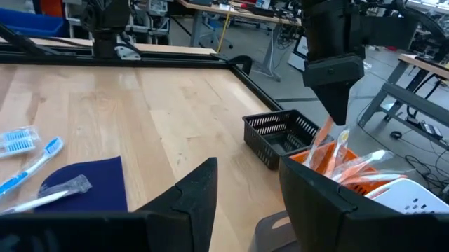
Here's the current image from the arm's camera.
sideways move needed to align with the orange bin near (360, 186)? Right: 21.1 cm.
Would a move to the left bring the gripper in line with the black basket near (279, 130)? No.
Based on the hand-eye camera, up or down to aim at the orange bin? Down.
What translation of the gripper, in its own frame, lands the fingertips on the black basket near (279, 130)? Right: 10.8 cm, then down: 12.9 cm, then forward: 37.3 cm.
